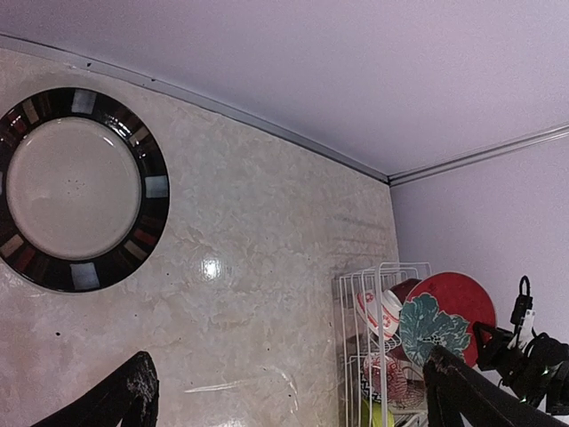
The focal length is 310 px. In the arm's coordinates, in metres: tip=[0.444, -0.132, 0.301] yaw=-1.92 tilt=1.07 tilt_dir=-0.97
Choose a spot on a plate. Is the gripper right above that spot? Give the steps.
Plate: at (85, 189)
Where the gripper would land: (93, 326)
Offset right in the image ≈ -0.032 m
Offset up in the image ≈ 0.144 m
Image right, in the arm's axes = (cos(yaw), sin(yaw)) = (cos(-1.92), sin(-1.92)) = (-0.342, -0.940)
Image up, in the arm's axes = (-sin(yaw), cos(yaw)) = (0.940, -0.342)
Move = offset right * image right + offset up * image up = -0.032 * (-0.342, -0.940) + 0.144 * (0.940, -0.342) = (0.146, -0.019) m
New position = tip + move = (0.444, -0.132) + (0.146, -0.019) = (0.590, -0.151) m
Length of the move = sqrt(0.146^2 + (-0.019)^2) = 0.147 m
Lined up (within 0.02 m)? 0.147 >= 0.02, so no
